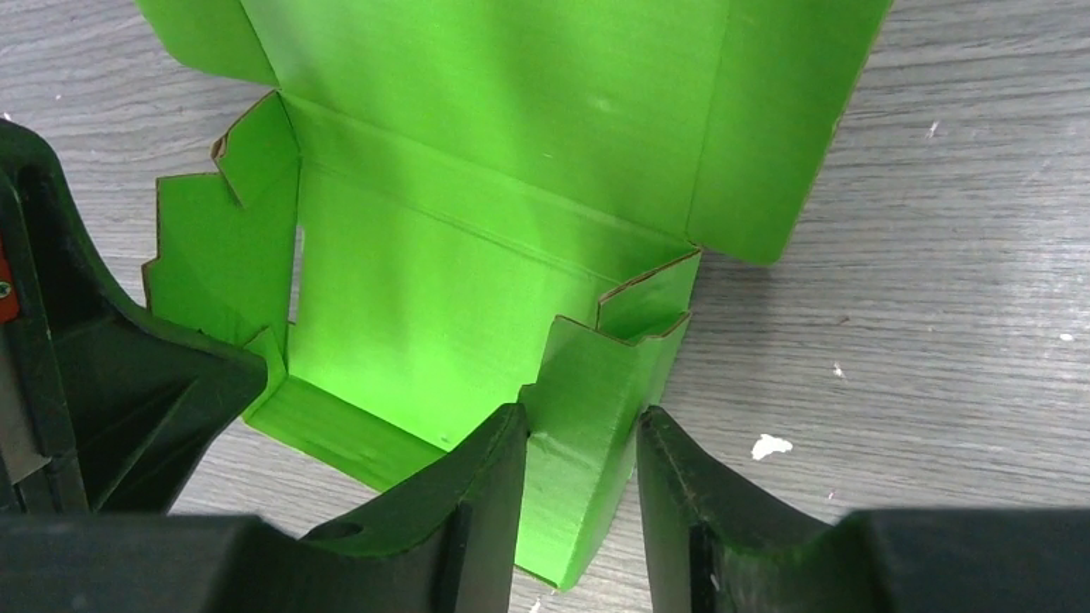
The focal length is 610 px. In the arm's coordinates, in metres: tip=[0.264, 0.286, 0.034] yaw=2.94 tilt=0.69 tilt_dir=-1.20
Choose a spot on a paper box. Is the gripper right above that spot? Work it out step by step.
Paper box: pixel (504, 151)
Where the gripper would land: (578, 419)
Offset right in the picture ≈ -0.020 m
Offset up in the picture ≈ 0.062 m
Picture right, in the arm's axes = (cos(yaw), sin(yaw)) = (cos(2.94), sin(2.94)) = (-0.980, 0.200)
Picture up, in the arm's axes = (-sin(yaw), cos(yaw)) = (-0.200, -0.980)
Move = offset right × picture right + offset up × picture up = -0.020 × (-0.980, 0.200) + 0.062 × (-0.200, -0.980) = (0.007, -0.065) m
Goal = tip + move = (0.264, 0.286) + (0.007, -0.065) = (0.271, 0.221) m
Length of the move = √(0.007² + (-0.065)²) = 0.065 m
Lined up (within 0.02 m)? 0.065 ≥ 0.02, so no
